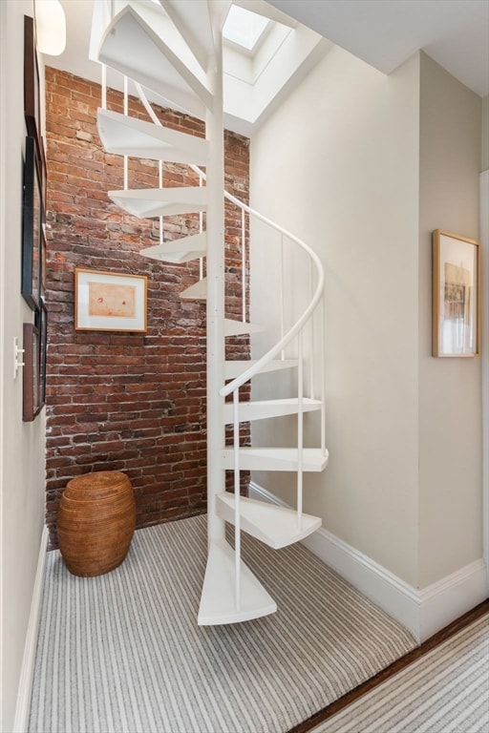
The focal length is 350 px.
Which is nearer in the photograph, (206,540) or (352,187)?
(352,187)

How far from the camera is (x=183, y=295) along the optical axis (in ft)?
7.48

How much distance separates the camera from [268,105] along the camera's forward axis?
2.70m

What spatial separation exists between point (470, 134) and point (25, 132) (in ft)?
7.11

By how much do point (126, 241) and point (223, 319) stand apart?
116 cm

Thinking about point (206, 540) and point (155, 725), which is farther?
point (206, 540)

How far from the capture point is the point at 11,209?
1.15 meters

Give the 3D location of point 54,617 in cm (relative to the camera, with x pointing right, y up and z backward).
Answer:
(-95, -125, -175)

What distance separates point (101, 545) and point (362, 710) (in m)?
1.48

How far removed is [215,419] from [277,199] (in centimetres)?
187

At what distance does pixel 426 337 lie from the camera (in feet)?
5.64

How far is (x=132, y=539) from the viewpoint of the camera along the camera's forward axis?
2.42m

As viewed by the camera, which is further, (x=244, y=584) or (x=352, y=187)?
(x=352, y=187)

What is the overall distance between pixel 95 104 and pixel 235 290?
5.48 ft

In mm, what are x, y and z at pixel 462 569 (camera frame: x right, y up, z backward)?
(1160, -1079, -1865)

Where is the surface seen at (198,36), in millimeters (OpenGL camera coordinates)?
(-230, 1642, -1746)

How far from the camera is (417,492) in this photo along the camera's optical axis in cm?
169

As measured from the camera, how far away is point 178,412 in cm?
281

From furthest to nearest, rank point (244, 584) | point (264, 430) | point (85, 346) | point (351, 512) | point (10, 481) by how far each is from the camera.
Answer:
point (264, 430) > point (85, 346) > point (351, 512) > point (244, 584) > point (10, 481)

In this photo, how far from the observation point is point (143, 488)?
2.68 metres

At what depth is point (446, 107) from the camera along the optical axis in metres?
1.77

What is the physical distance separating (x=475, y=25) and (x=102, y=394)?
9.29ft

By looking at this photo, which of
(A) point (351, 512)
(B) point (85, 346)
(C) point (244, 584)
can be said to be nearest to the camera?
(C) point (244, 584)
